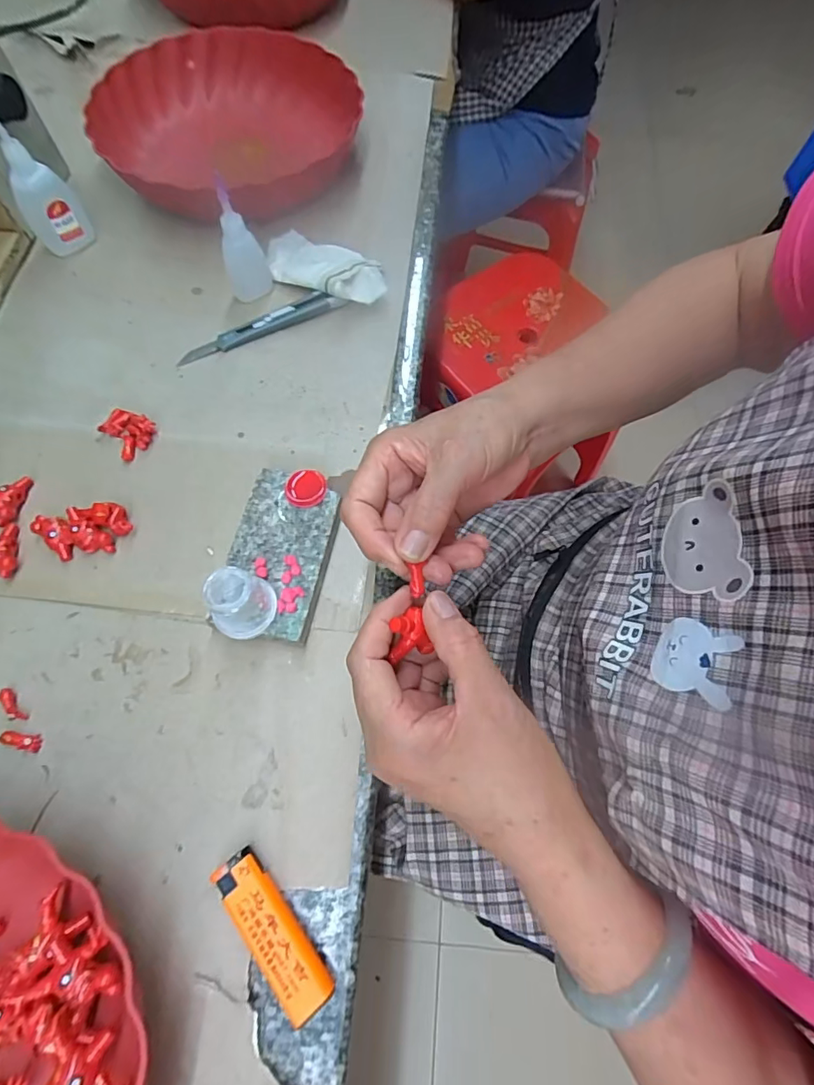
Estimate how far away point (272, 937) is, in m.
0.242
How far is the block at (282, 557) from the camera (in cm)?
32.1
